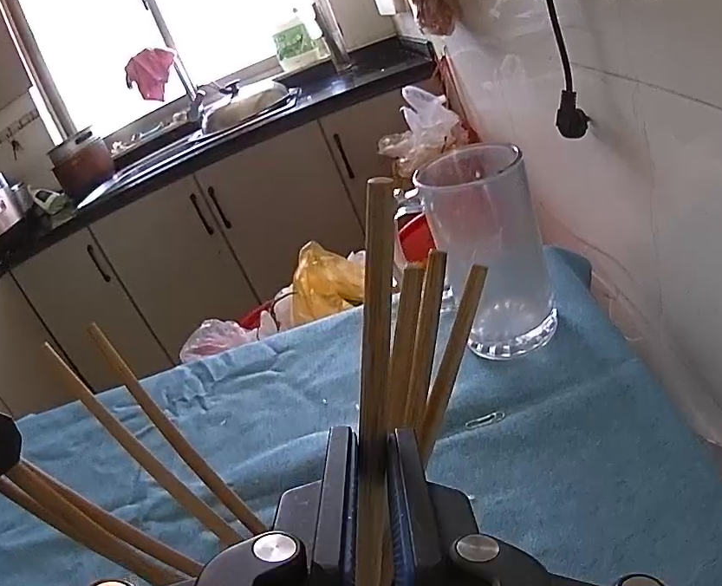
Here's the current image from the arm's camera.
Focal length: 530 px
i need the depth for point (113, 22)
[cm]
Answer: 169 centimetres
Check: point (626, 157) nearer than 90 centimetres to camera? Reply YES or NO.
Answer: YES
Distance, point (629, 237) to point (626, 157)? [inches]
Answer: 4 inches
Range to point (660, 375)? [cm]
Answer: 57 centimetres
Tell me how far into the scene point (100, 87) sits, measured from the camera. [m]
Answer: 1.80 metres
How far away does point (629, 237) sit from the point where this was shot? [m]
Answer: 0.55 metres
